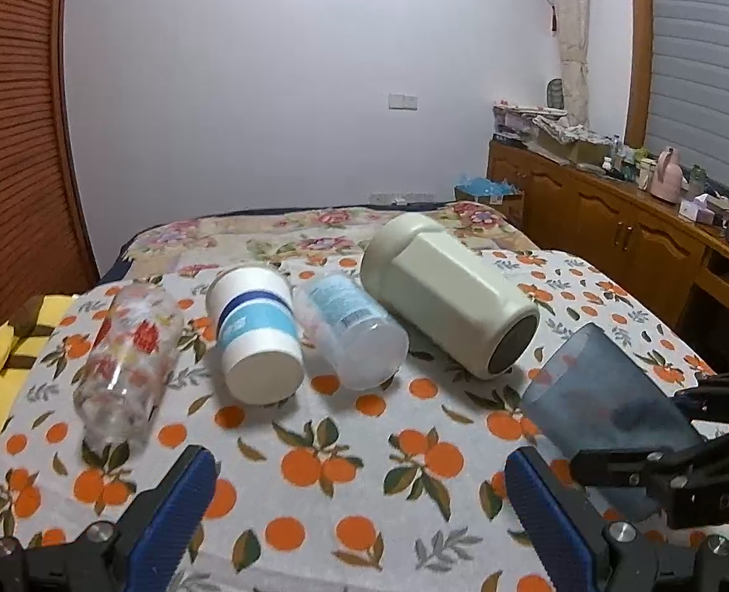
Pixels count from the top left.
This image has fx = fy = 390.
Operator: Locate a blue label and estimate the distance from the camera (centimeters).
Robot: (339,301), 26.9 centimeters
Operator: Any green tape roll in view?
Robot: no
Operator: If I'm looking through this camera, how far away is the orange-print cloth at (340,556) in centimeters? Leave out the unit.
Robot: 15.9
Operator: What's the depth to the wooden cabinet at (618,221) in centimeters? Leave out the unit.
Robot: 136.7
